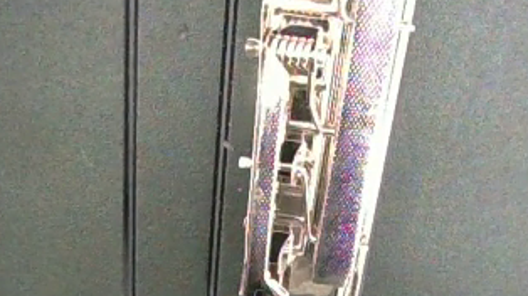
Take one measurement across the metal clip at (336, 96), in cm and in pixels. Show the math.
True span ≈ 2.9 cm
Opposite edges: (257, 84), (395, 106)
Span in pixels = √((395 − 257)² + (106 − 84)²) = 140 px
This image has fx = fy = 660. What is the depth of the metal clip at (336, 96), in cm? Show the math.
Depth = focal length × true span ÷ span in pixels = 660 × 2.9 ÷ 140 = 13.7 cm
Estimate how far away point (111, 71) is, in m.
0.135
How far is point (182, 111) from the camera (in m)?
0.139
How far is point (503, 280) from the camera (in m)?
0.156
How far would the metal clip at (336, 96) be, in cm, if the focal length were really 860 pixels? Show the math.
Depth = focal length × true span ÷ span in pixels = 860 × 2.9 ÷ 140 = 17.8 cm
